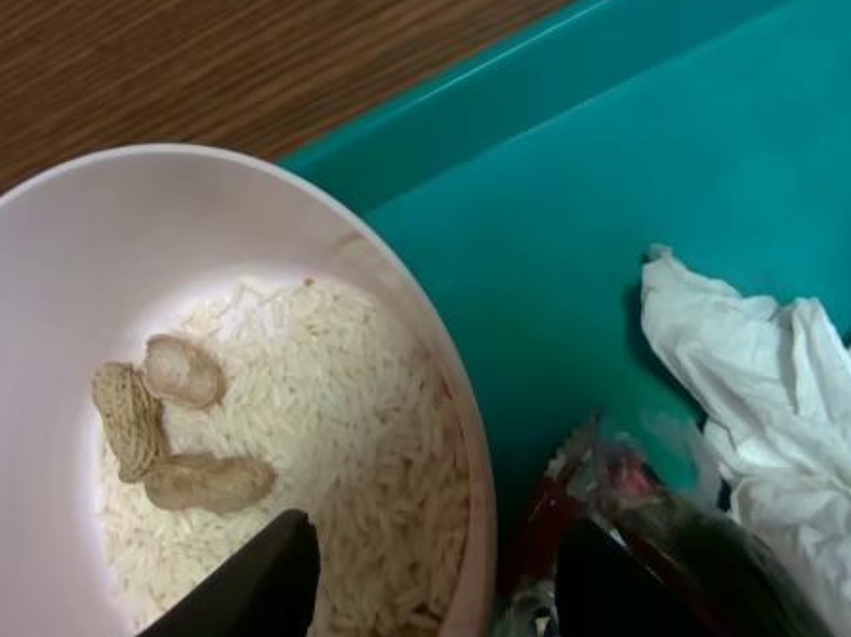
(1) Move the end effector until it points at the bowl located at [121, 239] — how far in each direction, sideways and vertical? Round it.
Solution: To center the bowl located at [121, 239] on the tool axis, the gripper moves 6 centimetres to the left and 3 centimetres up.
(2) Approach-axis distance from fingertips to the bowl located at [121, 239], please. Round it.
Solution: To be level with the bowl located at [121, 239], the gripper must still advance 5 centimetres.
